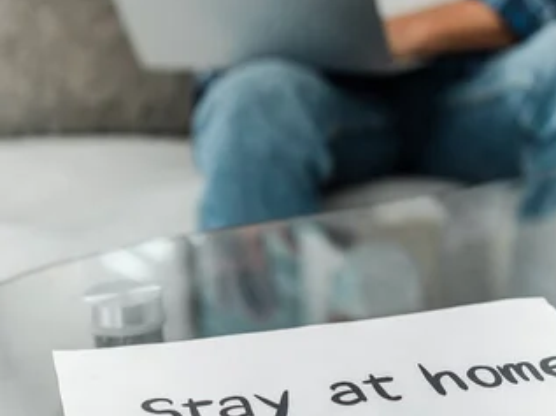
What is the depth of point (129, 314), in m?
0.740
